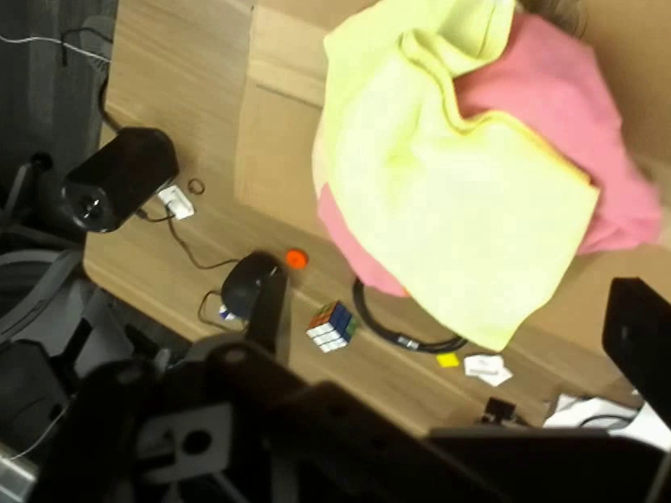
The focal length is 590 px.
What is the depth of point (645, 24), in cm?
39.6
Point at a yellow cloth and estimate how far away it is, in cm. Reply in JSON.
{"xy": [466, 204], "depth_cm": 42.3}
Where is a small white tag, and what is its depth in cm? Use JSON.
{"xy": [176, 202], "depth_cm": 107.9}
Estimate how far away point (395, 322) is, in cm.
105.4
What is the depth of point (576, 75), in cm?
36.6
